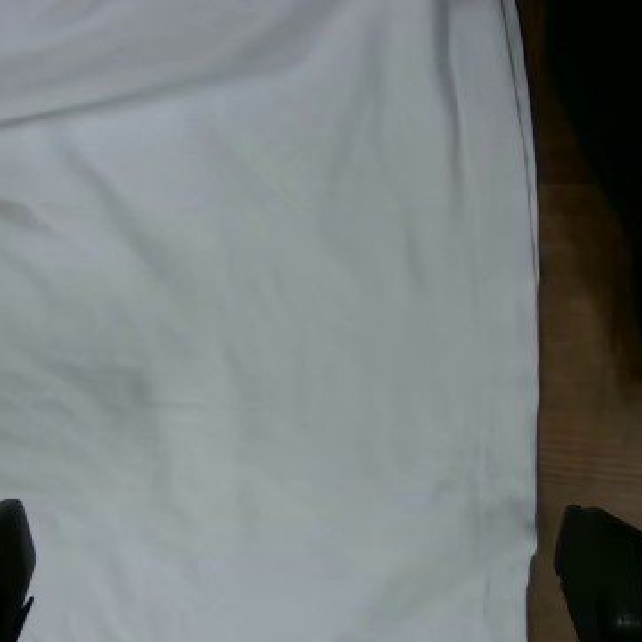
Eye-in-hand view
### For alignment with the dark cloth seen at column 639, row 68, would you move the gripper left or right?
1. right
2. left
1. right

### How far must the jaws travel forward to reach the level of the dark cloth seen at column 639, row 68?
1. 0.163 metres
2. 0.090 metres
1. 0.163 metres

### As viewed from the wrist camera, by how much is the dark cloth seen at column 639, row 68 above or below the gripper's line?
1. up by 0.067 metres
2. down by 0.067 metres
1. up by 0.067 metres

